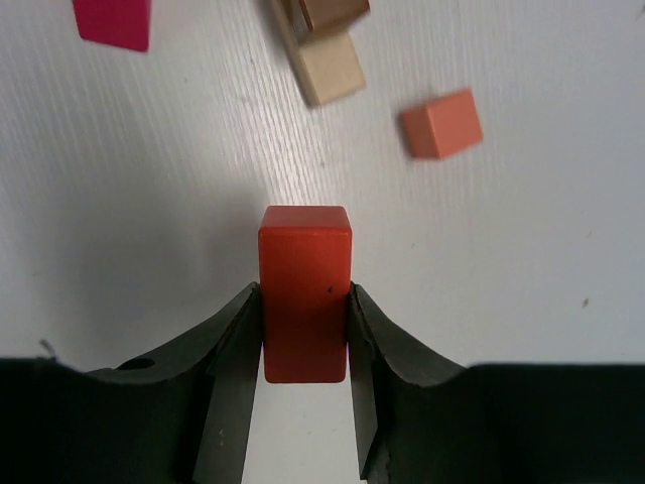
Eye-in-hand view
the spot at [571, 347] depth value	31cm
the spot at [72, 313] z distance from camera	21cm
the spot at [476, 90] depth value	24cm
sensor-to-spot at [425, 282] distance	26cm
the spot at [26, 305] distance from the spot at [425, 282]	23cm
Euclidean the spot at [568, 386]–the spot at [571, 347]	34cm
